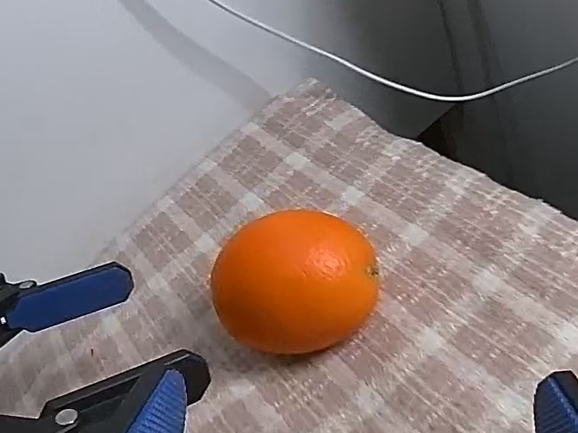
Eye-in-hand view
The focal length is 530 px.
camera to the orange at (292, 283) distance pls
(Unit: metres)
It's 0.209 m away.
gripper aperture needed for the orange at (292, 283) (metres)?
0.072 m or so.
